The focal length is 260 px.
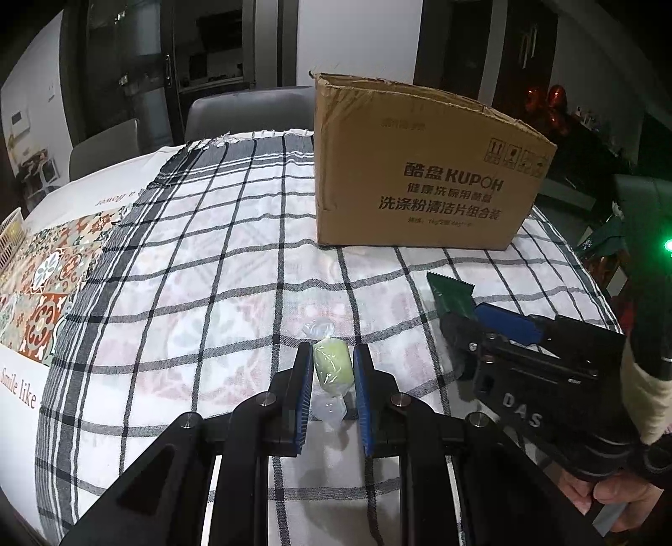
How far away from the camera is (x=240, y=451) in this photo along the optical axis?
0.180ft

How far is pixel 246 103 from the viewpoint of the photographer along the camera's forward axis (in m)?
0.517

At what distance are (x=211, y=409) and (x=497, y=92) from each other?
2.733 meters

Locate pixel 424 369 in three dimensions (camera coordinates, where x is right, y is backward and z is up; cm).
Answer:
(6.6, -17.1, -6.0)

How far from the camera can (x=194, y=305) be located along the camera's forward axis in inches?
7.75

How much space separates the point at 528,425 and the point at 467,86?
3.145 meters

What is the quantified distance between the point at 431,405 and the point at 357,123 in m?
0.200

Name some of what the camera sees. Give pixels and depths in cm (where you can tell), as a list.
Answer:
- patterned mat (54, 269)
- basket (10, 234)
- green candy (332, 367): 11.5 cm

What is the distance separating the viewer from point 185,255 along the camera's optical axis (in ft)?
0.776

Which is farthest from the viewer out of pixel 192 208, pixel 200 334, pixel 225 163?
pixel 225 163

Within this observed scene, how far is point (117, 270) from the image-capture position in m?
0.218

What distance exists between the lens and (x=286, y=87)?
523mm

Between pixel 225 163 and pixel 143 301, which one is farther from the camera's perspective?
pixel 225 163

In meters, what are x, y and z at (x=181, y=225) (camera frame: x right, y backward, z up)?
(-0.184, -0.270, 0.073)

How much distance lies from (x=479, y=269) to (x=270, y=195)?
26.7 cm

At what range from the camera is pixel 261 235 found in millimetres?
259

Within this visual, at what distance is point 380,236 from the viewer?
241 mm

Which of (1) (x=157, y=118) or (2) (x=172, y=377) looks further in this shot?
(1) (x=157, y=118)
